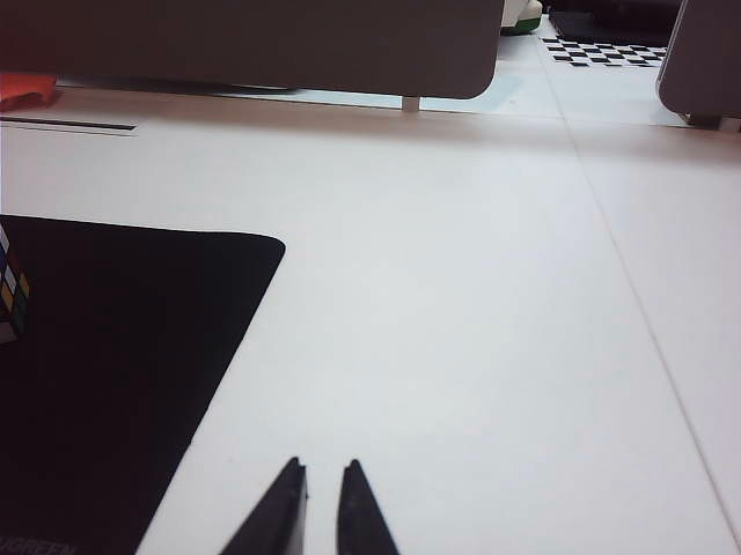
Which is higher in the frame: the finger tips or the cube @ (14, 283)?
the cube @ (14, 283)
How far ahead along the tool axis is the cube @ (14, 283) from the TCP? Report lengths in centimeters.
21.9cm
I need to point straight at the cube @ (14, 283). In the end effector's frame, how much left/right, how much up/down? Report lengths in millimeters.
left by 228mm and down by 100mm
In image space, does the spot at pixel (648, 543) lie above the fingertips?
no
